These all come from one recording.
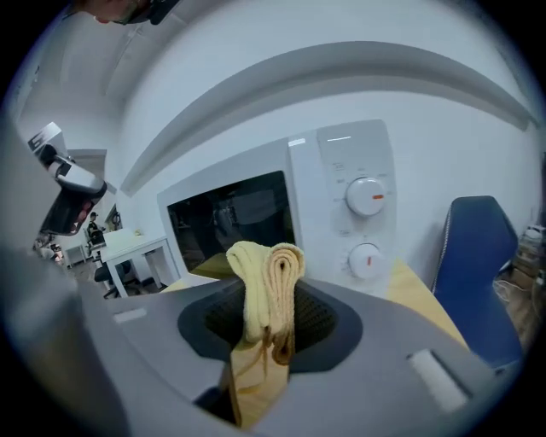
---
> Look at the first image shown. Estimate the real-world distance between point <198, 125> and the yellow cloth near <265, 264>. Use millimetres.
About 972 millimetres apart.
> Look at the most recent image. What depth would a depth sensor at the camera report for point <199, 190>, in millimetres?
193 millimetres from the camera.
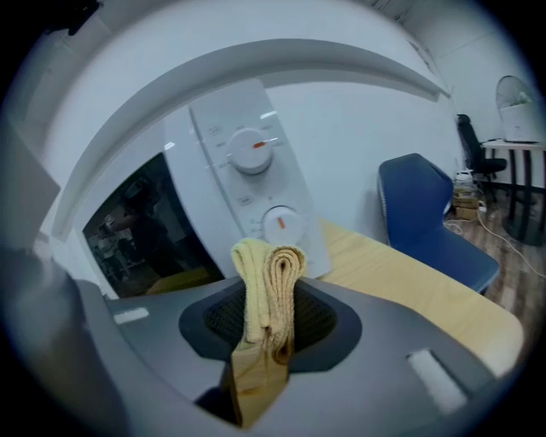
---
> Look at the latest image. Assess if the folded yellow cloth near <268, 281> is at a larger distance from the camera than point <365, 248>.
No.
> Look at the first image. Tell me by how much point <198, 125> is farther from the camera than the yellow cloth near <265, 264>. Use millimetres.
I'd say 584 millimetres.
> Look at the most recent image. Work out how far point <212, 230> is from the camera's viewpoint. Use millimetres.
That's 103 millimetres.
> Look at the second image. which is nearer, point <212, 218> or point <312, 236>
Point <212, 218> is closest.
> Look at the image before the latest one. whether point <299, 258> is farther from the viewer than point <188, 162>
No.
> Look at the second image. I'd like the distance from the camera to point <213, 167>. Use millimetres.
Maybe 111 millimetres.
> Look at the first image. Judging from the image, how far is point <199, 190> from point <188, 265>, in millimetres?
Roughly 188 millimetres.
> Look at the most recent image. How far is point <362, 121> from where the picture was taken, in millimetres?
The depth is 527 millimetres.
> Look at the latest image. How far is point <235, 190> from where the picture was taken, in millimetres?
Estimated at 117 millimetres.
